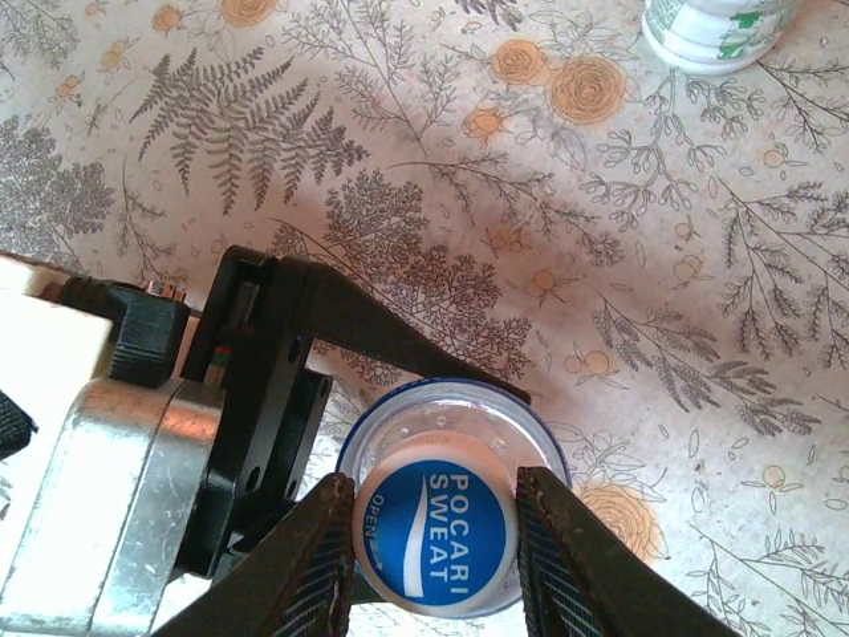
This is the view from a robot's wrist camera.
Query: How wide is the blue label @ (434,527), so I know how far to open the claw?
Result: 2.5 cm
